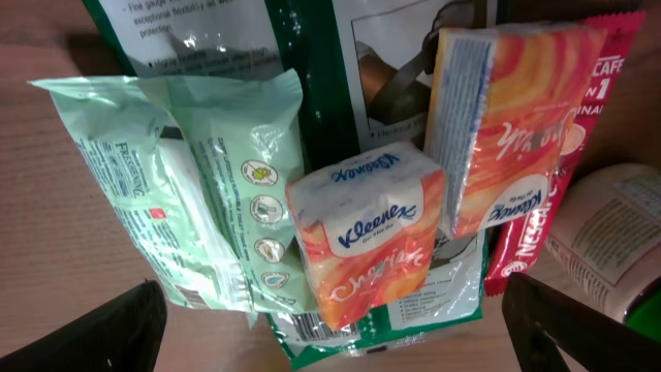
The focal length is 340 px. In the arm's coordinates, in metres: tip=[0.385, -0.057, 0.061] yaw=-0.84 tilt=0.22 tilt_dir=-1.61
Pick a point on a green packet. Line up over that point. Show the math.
Green packet: at (193, 189)
Spot straight below the gripper: (318, 257)
Error right in the picture ≈ -0.041 m
Error up in the picture ≈ 0.016 m
Picture right, in the arm's axes = (cos(yaw), sin(yaw)) = (cos(-0.84), sin(-0.84)) = (0.667, -0.745)
Picture up, in the arm's axes = (-sin(yaw), cos(yaw)) = (0.745, 0.667)
Move = error right × picture right + error up × picture up = -0.041 × (0.667, -0.745) + 0.016 × (0.745, 0.667) = (-0.015, 0.041) m
Goal = tip + move = (0.385, -0.057) + (-0.015, 0.041) = (0.370, -0.016) m
Length of the move = √((-0.015)² + 0.041²) = 0.044 m
Lined up before moving (within 0.02 m)? 0.044 ≥ 0.02, so no
